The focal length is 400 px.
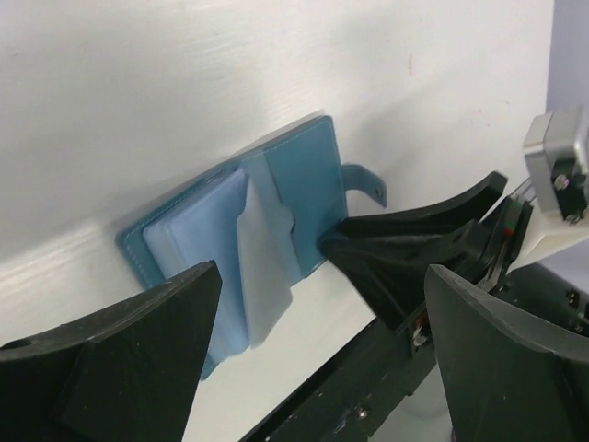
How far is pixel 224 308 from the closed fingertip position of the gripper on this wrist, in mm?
115

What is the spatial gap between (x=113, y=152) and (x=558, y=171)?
20.4cm

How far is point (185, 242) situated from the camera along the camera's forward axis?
8.63 inches

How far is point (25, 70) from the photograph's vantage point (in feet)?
0.563

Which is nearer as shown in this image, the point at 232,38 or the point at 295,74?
the point at 232,38

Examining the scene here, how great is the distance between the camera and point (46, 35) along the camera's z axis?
173 millimetres

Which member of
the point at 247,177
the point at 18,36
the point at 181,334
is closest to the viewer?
the point at 181,334

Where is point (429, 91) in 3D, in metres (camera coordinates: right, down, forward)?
(0.120, -0.115, 0.345)

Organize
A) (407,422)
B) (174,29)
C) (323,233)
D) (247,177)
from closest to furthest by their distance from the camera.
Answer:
1. (174,29)
2. (247,177)
3. (323,233)
4. (407,422)

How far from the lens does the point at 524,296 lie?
0.677ft

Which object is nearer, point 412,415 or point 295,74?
point 295,74

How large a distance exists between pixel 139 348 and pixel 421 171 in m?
0.325

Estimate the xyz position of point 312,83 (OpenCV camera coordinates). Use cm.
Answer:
(1.2, -9.0, 26.3)

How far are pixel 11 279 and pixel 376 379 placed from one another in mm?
333

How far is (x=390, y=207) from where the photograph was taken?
351 mm

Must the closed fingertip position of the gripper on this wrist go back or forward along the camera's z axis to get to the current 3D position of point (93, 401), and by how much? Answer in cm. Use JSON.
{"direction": "back", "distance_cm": 7.3}

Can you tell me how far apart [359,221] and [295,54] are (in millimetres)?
120

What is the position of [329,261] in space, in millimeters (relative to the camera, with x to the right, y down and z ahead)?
(26, 29, 287)

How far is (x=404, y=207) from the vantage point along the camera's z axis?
0.364m

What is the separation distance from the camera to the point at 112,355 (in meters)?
0.082

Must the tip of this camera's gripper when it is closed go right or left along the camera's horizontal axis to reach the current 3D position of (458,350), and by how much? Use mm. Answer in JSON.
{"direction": "right", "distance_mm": 33}

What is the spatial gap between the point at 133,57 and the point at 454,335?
0.183m

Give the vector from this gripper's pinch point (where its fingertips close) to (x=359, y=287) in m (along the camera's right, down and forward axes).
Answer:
(0.035, 0.028, 0.126)

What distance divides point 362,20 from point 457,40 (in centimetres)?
13.2

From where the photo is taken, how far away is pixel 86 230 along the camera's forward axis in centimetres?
20.0

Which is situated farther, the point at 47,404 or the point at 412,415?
the point at 412,415

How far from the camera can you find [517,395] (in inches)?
2.68
